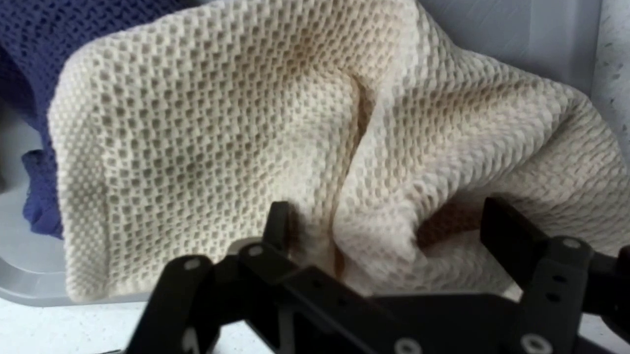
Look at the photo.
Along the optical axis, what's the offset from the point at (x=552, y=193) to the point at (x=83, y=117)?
-29 mm
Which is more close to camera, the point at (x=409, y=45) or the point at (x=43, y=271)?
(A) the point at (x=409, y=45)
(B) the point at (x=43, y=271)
(A) the point at (x=409, y=45)
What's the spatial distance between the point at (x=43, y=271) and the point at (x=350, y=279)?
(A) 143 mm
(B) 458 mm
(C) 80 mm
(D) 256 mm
(D) 256 mm
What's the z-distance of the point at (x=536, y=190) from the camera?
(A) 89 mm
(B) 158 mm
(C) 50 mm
(B) 158 mm
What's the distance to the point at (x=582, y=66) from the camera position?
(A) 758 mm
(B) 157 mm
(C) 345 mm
(B) 157 mm
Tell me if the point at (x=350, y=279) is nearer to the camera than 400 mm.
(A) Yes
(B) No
(A) Yes
